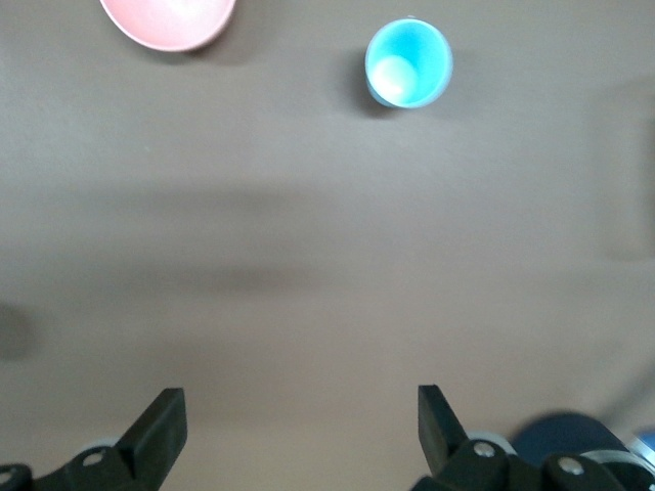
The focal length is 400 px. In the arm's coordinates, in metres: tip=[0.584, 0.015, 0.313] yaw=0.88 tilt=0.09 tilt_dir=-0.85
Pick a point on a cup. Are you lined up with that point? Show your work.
Cup: at (407, 61)
Spot straight below the gripper: (322, 241)
Gap right in the picture ≈ 0.096 m
Gap up in the picture ≈ 0.201 m
Picture right, in the arm's axes = (cos(yaw), sin(yaw)) = (cos(0.88), sin(0.88)) = (0.637, 0.771)
Picture up, in the arm's axes = (-sin(yaw), cos(yaw)) = (-0.771, 0.637)
Move = gap right · picture right + gap up · picture up = 0.096 · (0.637, 0.771) + 0.201 · (-0.771, 0.637) = (-0.094, 0.202) m
New position = tip + move = (0.584, 0.015) + (-0.094, 0.202) = (0.490, 0.217) m
Length of the move = √((-0.094)² + 0.202²) = 0.223 m
Lined up (within 0.02 m)? 0.223 ≥ 0.02, so no
